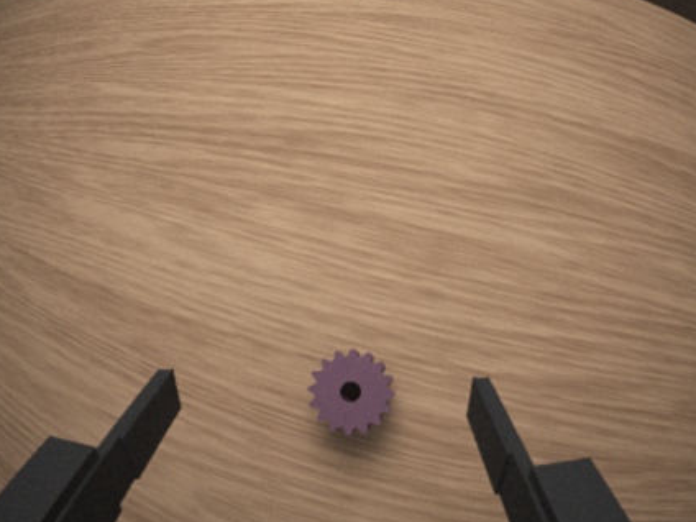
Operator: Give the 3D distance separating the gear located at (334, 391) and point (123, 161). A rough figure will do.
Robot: Close to 9 inches.
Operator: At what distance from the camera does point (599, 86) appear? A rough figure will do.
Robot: 10 inches.
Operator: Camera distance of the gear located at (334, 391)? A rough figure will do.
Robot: Maybe 7 inches.
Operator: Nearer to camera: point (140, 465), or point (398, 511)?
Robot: The closer one is point (140, 465).
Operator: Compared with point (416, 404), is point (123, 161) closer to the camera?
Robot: No.
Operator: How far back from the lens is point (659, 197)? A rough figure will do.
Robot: That's 8 inches.
